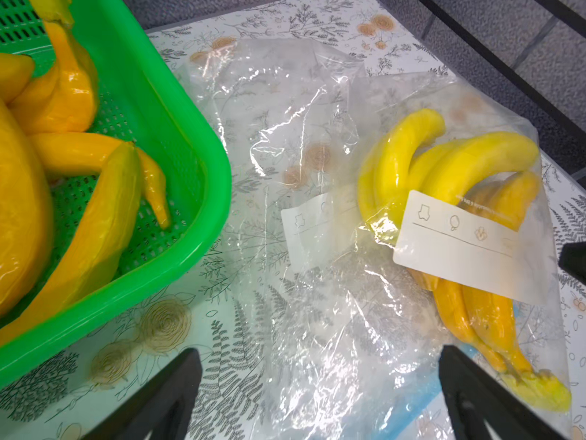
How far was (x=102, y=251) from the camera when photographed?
0.189 metres

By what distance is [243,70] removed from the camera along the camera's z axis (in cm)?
33.2

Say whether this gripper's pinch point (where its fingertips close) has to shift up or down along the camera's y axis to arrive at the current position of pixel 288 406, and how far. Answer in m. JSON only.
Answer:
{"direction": "down", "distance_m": 0.087}

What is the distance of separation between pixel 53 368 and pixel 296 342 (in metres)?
0.179

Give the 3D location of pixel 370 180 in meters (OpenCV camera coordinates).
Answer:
(0.074, -0.035, 0.226)

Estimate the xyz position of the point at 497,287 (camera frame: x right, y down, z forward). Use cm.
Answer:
(14.7, 4.5, 16.5)

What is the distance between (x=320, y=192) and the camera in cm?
27.0

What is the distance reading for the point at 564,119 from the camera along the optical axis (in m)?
0.335

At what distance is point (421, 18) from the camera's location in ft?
1.481

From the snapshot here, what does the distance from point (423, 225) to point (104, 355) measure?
0.841ft

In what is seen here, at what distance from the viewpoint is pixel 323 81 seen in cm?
33.7

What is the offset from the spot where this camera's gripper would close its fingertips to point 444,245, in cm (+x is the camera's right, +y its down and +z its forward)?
(9.9, -3.2, 7.2)

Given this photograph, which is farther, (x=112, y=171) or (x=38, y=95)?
(x=38, y=95)

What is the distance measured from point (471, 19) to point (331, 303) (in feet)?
1.615

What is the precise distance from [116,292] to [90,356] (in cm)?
11.8

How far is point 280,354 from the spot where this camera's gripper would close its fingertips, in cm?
12.8

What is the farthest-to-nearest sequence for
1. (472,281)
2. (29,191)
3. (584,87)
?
1. (584,87)
2. (29,191)
3. (472,281)

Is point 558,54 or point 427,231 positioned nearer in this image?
point 427,231

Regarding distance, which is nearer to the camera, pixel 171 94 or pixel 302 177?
pixel 171 94

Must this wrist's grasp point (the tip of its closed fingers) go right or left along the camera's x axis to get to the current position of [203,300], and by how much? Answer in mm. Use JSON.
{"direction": "left", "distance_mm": 85}

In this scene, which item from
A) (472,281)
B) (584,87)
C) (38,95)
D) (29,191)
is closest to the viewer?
(472,281)

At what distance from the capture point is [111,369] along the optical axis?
20.1cm

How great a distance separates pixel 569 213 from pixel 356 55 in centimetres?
35.0

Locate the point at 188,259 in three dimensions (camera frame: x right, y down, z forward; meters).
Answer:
(-0.056, 0.020, 0.141)

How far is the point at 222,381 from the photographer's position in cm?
20.1

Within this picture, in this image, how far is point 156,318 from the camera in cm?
21.6

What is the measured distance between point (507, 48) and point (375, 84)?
0.765ft
